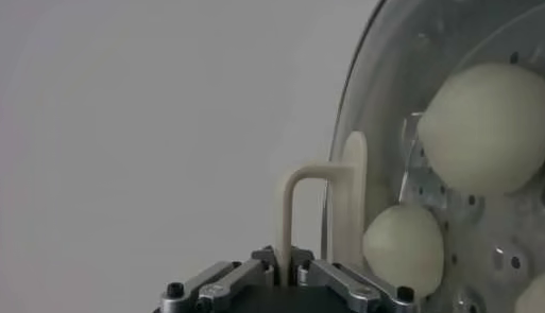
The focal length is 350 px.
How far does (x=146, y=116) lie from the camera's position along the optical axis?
1.742 feet

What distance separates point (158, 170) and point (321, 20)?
0.34 meters

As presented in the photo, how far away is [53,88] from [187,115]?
0.20 meters

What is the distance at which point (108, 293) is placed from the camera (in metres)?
0.54

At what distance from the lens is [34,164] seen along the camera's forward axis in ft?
1.68

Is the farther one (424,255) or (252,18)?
(252,18)

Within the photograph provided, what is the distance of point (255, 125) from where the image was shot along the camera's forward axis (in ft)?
1.80

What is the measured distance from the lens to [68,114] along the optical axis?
1.692 feet

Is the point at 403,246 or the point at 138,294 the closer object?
the point at 403,246

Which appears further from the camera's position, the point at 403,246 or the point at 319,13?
the point at 319,13

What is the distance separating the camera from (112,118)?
0.52 meters

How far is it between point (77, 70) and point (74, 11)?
3.36 inches

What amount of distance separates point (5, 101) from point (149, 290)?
35.4 centimetres

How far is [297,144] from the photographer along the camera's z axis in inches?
21.80

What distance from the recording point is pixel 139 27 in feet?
1.70

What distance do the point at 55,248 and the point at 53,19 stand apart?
1.119ft

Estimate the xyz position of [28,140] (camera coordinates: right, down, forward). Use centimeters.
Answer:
(-36.4, -2.4, 51.1)

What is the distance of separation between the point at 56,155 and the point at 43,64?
13.5 cm

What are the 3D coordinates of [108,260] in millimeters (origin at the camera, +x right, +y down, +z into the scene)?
(-256, 163, 536)

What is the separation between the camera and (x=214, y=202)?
1.800 feet

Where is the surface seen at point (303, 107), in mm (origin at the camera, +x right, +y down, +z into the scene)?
(48, -75, 547)
